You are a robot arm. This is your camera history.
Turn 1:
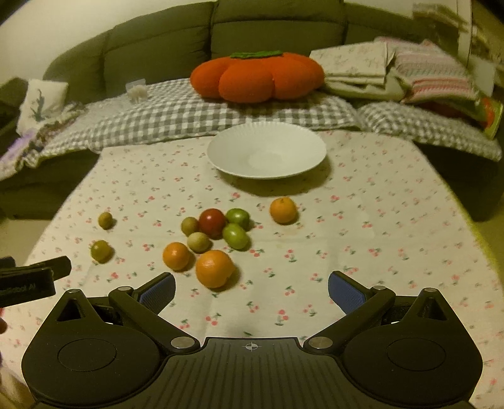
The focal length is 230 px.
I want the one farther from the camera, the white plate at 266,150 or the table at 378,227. white plate
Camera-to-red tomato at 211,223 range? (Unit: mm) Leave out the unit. 294
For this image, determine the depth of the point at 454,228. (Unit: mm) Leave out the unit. 276
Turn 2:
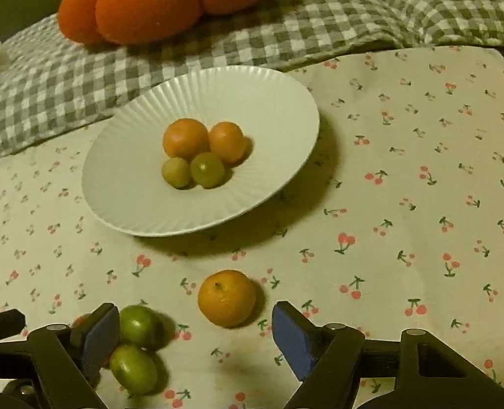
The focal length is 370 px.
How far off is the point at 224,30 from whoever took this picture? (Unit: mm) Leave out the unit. 416
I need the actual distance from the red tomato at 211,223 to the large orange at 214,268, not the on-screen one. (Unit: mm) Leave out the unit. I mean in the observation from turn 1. 73
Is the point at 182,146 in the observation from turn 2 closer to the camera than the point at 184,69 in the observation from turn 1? Yes
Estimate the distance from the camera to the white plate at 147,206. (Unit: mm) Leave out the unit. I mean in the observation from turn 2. 285
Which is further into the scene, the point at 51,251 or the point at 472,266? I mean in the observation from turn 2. point at 51,251
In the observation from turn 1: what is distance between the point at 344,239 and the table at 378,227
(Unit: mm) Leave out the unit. 62
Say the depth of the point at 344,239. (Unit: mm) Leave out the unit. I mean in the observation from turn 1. 290
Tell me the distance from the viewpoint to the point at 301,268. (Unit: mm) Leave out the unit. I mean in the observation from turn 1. 264
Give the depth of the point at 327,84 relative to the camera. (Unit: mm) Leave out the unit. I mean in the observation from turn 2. 365
